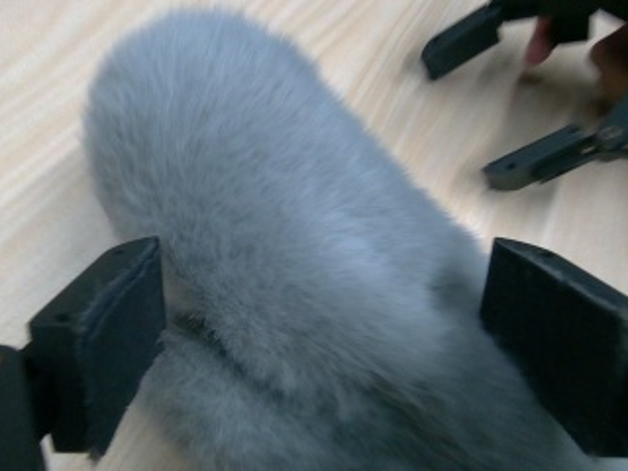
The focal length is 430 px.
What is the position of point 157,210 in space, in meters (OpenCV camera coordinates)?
(-0.039, -0.006, 0.104)

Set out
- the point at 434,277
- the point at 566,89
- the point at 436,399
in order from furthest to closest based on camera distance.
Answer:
the point at 566,89, the point at 434,277, the point at 436,399

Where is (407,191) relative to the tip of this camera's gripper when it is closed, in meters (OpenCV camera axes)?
(0.026, -0.020, 0.020)

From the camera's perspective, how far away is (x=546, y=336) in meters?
0.082

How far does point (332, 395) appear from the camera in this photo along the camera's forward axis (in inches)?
3.50

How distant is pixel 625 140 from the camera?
0.579ft

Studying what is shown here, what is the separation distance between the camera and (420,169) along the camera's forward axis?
0.705 ft

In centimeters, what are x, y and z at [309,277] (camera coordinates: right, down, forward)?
(-0.1, 0.9, 9.3)

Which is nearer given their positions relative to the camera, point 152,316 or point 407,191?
point 152,316

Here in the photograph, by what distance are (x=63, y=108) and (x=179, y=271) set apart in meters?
0.127

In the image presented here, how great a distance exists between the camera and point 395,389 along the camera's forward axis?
3.39 inches

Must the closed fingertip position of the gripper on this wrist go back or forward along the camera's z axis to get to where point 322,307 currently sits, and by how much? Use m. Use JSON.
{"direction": "back", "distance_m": 0.022}

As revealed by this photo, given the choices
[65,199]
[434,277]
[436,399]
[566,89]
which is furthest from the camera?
[566,89]

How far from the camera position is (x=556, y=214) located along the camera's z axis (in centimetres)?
22.4

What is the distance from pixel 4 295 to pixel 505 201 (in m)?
0.220

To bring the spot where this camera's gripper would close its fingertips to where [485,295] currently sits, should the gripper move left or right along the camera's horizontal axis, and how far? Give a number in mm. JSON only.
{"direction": "right", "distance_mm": 36}

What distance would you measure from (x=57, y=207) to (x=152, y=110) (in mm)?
75

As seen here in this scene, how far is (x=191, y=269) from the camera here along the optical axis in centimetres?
9.8

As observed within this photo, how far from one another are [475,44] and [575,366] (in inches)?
7.81

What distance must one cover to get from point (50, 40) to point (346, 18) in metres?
0.165

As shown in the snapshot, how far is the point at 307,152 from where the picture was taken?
0.375ft

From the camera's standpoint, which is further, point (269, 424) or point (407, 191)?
point (407, 191)

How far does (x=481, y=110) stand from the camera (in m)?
0.251

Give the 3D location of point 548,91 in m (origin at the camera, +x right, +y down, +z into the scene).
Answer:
(0.147, -0.091, 0.277)

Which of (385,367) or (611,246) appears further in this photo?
(611,246)

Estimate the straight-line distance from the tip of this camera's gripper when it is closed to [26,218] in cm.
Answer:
11.7
